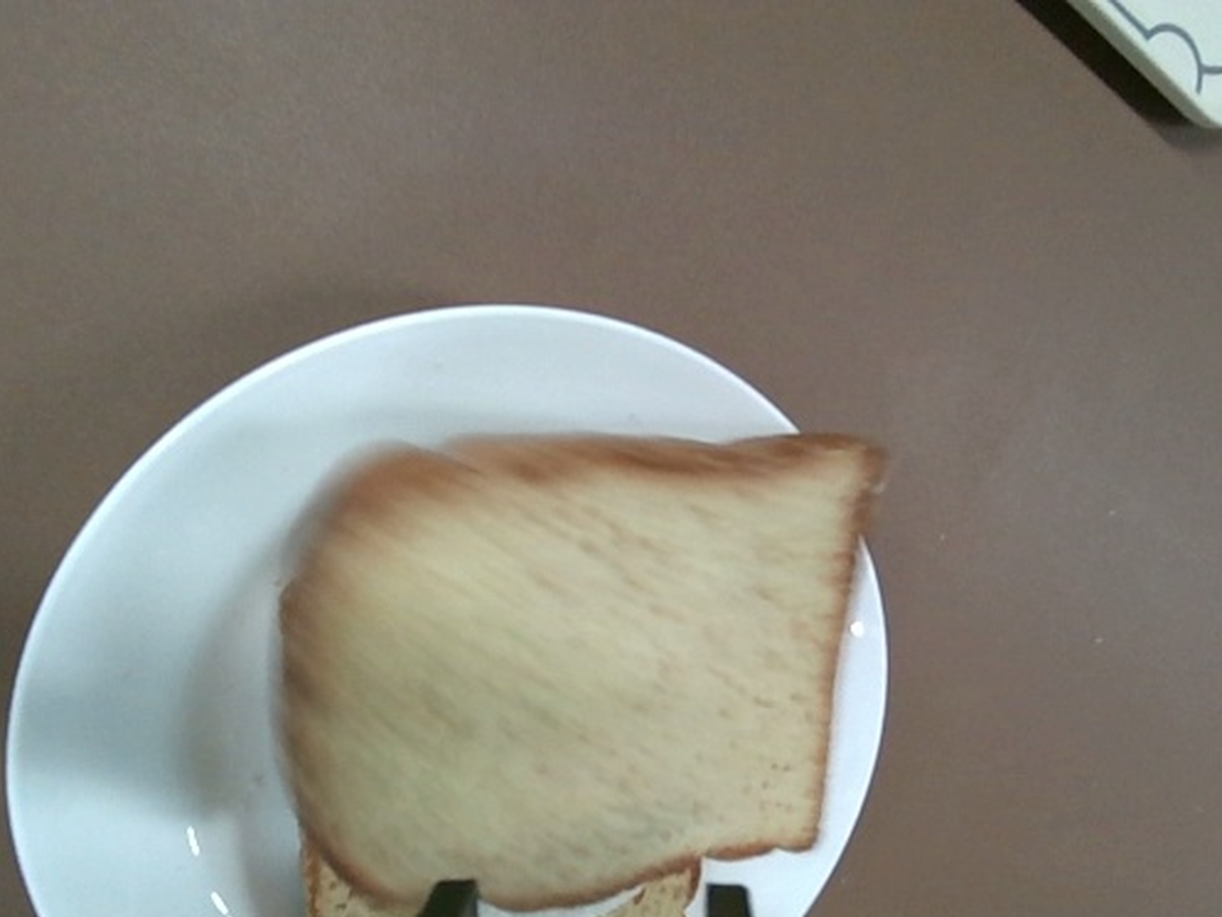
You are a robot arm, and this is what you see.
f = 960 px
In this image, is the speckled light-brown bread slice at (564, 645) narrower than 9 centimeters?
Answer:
no
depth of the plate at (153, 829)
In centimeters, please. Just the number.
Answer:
22.5
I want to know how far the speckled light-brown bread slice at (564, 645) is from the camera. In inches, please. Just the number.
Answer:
8.4
